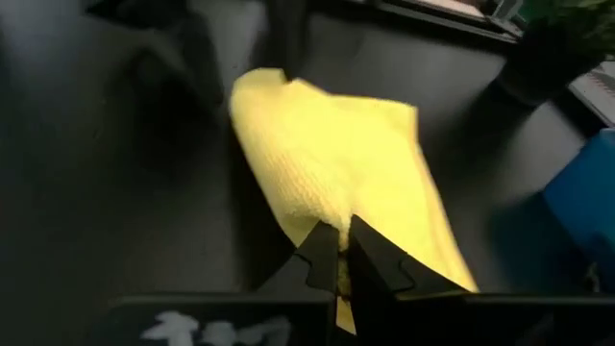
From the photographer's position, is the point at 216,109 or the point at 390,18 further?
the point at 390,18

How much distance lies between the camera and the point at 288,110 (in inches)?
8.34

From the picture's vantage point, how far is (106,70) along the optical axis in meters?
0.211

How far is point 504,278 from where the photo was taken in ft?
0.663

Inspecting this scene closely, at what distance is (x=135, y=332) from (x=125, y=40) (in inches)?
10.27

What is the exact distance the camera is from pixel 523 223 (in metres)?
0.242

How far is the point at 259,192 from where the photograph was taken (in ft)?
0.613

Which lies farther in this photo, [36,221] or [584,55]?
[584,55]

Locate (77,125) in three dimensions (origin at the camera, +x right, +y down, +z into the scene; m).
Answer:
(-0.134, -0.029, 0.178)

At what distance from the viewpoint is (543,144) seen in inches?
13.03

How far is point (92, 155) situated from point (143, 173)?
29 mm

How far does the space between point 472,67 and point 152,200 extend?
40.4 cm

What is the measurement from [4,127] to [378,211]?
0.680ft

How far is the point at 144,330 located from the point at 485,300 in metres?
0.040

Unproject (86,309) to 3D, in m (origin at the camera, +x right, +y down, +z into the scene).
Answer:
(-0.092, 0.055, 0.127)

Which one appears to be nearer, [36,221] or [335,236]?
[335,236]

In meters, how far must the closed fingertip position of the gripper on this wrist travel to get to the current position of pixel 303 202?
0.018

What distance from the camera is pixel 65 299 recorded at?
0.127 metres

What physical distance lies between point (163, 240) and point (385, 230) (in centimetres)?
11.6

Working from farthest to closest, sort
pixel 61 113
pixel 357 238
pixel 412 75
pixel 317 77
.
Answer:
pixel 412 75 → pixel 317 77 → pixel 61 113 → pixel 357 238

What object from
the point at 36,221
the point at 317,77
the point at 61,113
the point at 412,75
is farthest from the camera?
the point at 412,75

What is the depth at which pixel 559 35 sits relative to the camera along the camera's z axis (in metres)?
0.318

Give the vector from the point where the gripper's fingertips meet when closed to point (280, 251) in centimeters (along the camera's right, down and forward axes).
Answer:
(-2.6, 2.2, 5.8)

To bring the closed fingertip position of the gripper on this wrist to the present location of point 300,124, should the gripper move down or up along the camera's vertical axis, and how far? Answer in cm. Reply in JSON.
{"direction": "up", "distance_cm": 5.2}

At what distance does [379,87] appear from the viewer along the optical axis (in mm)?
300

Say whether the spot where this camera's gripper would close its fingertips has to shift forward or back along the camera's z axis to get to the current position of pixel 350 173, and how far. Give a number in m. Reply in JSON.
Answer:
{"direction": "forward", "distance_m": 0.083}

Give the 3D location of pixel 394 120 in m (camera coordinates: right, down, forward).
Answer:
(0.066, -0.043, 0.243)
